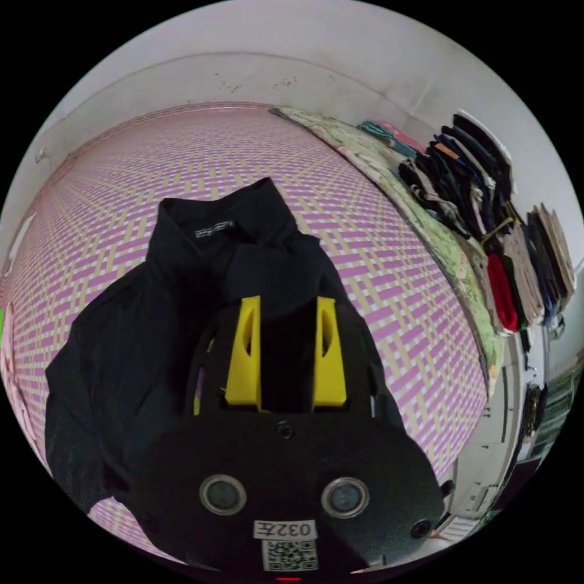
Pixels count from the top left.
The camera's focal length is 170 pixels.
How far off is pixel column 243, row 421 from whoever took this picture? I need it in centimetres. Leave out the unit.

4.8

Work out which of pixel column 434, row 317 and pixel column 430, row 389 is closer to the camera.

pixel column 430, row 389

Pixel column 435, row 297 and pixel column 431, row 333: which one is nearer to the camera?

pixel column 431, row 333

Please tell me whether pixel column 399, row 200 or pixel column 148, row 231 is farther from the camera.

pixel column 399, row 200

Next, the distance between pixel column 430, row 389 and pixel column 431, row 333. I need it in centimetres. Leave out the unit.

9.5

